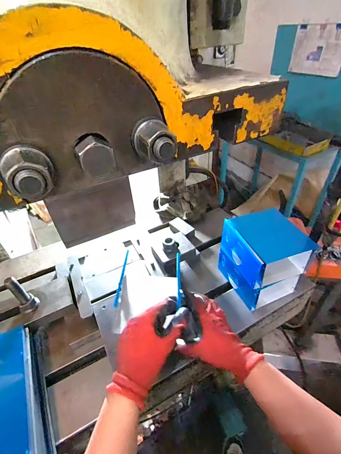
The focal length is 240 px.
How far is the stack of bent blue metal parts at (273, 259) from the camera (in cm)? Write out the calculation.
Edges: (255, 212), (255, 310)
True size ≈ 23.3 cm
Size in pixels = 310 - 212 = 98 px
Depth = focal length * true size / size in pixels = 240 * 23.3 / 98 = 57.1 cm
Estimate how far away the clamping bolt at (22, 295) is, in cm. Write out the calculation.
Edges: (12, 276), (32, 311)
True size ≈ 8.5 cm
Size in pixels = sqrt((32 - 12)^2 + (311 - 276)^2) = 40 px
Depth = focal length * true size / size in pixels = 240 * 8.5 / 40 = 51.0 cm
